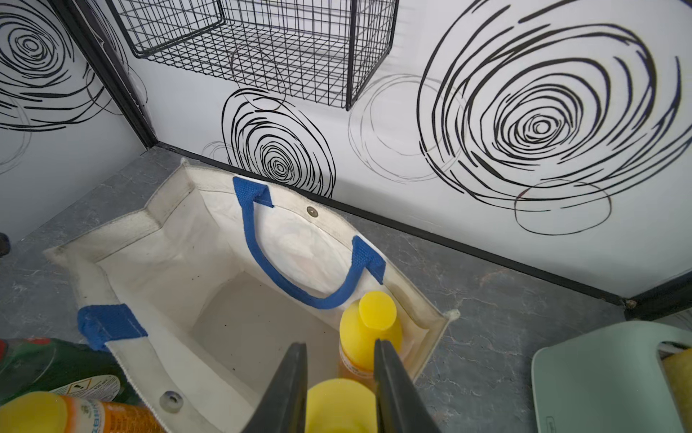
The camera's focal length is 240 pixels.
[request] I want to know how far the spot at pixel (83, 378) is from the camera. Give it in cm.
[reply] 25.8
[request] the spot at pixel (75, 224) further from lens than the spot at pixel (165, 399)
Reply YES or NO.
[reply] YES
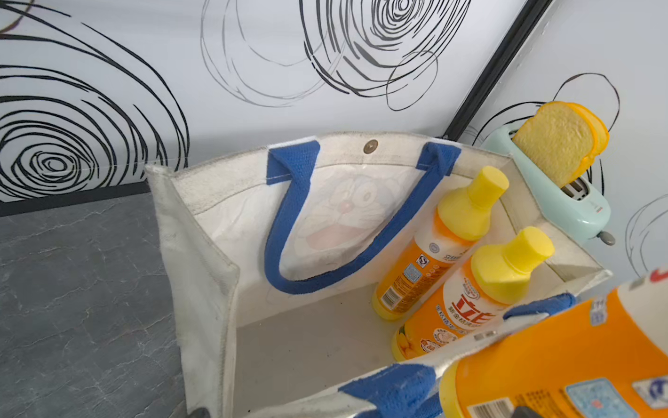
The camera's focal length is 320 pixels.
[request] I want to know how far the spot at pixel (32, 58) is from the camera. Give it in cm.
[reply] 34.6
[request] the spot at pixel (175, 383) further from lens than the spot at pixel (199, 199)
Reply YES or NO.
[reply] YES
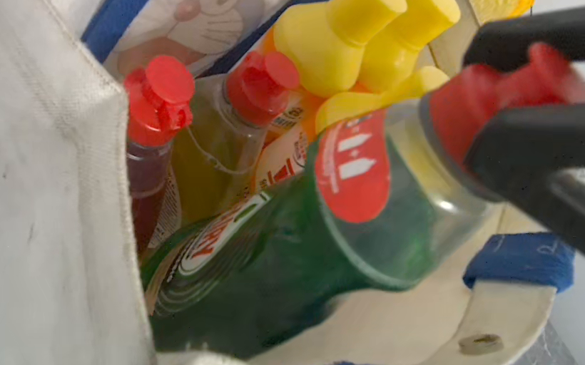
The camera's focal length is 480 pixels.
[request] I want to know how far the spot at pixel (90, 75) is from the camera. Give it in cm.
[reply] 11.0
[request] the spot at pixel (388, 267) further from lens than the spot at pixel (239, 219)
Reply YES or NO.
[reply] NO
